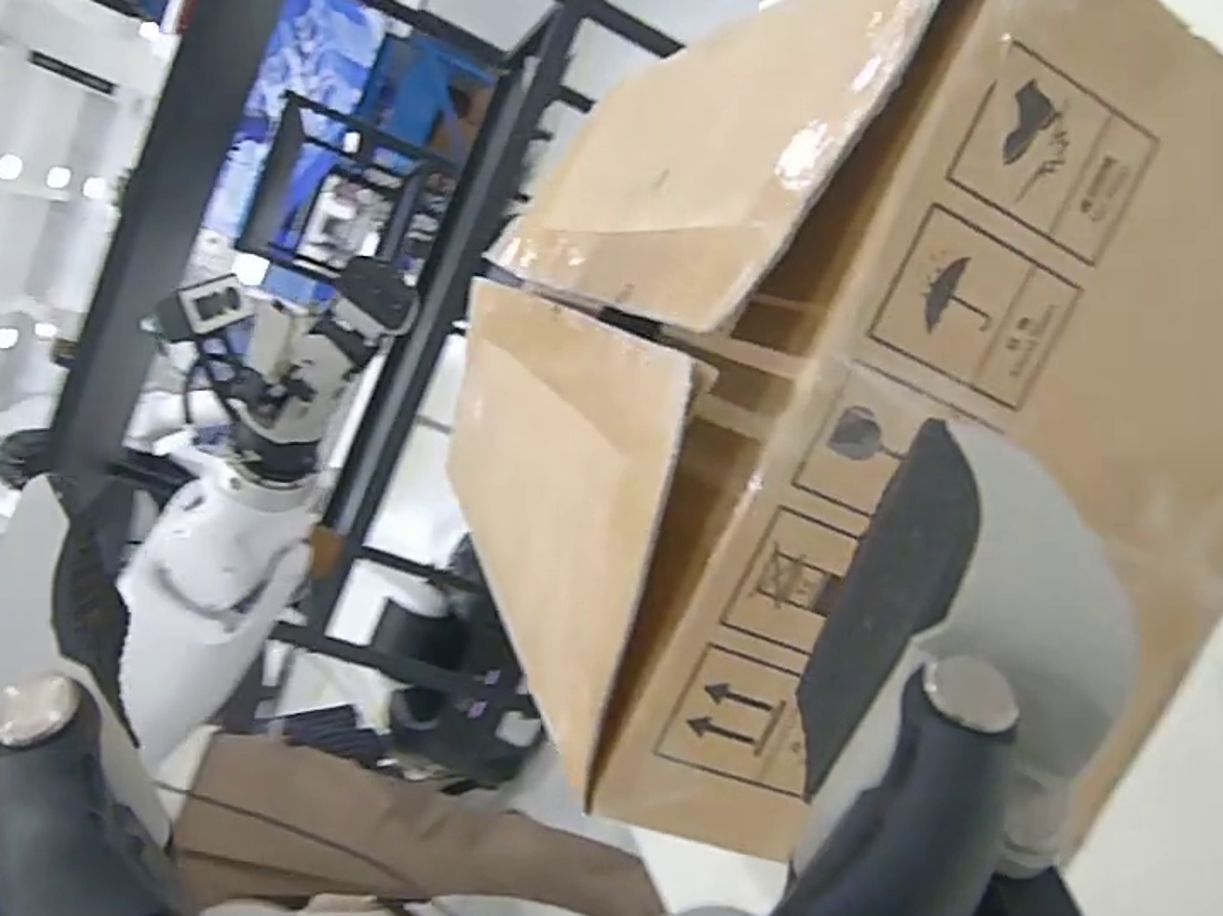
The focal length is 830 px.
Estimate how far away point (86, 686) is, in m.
0.083
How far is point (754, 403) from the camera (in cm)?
21.1
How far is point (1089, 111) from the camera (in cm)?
18.8
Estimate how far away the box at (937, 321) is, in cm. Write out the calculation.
Physical size ≈ 24.1 cm
Endpoints: (605, 813), (1154, 2)
Size in the image = √((1154 - 605)² + (813 - 2)²) = 979 px
Depth = focal length × physical size / size in the image = 830 × 24.1 / 979 = 20.4 cm
